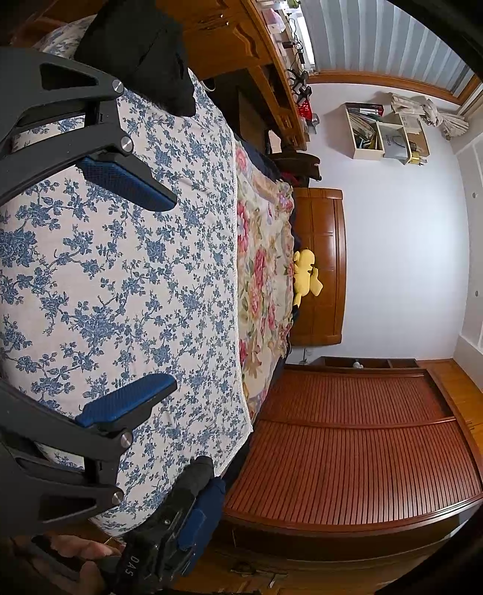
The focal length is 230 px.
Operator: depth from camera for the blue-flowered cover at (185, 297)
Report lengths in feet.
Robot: Approximately 1.9 feet
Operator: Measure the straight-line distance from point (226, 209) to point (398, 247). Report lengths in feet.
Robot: Approximately 5.8 feet
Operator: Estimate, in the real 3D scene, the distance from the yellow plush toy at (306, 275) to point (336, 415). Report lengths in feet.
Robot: Approximately 3.5 feet
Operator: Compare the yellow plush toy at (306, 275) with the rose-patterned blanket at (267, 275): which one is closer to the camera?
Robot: The rose-patterned blanket
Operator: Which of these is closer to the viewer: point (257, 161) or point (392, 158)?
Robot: Point (257, 161)
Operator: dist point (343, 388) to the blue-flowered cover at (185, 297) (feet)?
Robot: Approximately 4.7 feet
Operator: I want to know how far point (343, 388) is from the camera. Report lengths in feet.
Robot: Approximately 4.7 feet
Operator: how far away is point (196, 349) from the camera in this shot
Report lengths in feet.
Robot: Approximately 2.0 feet
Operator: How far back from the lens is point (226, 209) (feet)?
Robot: Approximately 2.5 feet
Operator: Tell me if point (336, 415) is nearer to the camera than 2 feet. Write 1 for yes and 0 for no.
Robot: 0
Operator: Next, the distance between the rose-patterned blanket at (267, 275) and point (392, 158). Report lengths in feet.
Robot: Approximately 5.4 feet
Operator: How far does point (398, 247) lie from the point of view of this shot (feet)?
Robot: Approximately 5.4 feet
